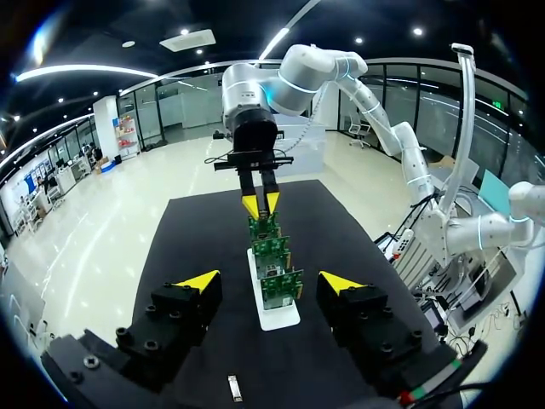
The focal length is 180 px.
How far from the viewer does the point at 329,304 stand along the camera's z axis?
81 millimetres

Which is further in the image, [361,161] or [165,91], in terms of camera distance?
[165,91]

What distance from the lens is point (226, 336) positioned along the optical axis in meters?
0.28

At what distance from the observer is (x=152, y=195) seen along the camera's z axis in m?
2.31

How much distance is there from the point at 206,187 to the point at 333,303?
2.56 metres

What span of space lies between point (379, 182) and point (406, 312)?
276.8cm

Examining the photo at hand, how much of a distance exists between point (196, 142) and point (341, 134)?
4771 mm

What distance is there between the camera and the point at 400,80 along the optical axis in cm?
263.5

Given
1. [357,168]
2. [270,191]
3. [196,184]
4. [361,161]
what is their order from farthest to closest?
[361,161], [357,168], [196,184], [270,191]

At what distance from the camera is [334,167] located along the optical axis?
9.877 feet

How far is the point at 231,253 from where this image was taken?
0.47m

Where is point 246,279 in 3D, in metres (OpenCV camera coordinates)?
(-0.066, 0.173, 0.401)

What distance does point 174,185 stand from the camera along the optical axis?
2.54 meters

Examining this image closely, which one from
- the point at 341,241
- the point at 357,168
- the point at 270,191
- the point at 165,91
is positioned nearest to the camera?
the point at 270,191

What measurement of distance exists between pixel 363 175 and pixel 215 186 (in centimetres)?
238.3

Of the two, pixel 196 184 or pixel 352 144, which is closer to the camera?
pixel 196 184

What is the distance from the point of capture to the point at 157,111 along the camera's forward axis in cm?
419.6

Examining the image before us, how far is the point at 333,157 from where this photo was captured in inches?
136.95

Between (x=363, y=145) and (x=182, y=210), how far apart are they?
490.0 cm

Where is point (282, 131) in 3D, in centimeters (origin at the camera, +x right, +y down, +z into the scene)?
(10.7, -100.9, 224.3)

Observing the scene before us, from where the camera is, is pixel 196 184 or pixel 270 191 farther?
pixel 196 184

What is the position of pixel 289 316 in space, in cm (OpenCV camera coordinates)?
(3.0, 22.2, 31.5)

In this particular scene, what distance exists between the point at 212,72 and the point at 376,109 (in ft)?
18.58
